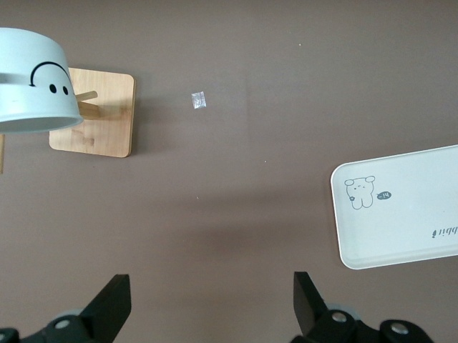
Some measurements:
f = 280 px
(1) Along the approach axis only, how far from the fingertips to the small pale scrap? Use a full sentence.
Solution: In the gripper's forward direction, the gap from the tips to the small pale scrap measures 38.4 cm.
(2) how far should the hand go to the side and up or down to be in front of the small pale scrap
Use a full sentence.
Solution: The gripper is lined up with the small pale scrap once it moves 5.2 cm to the left and 16.6 cm up.
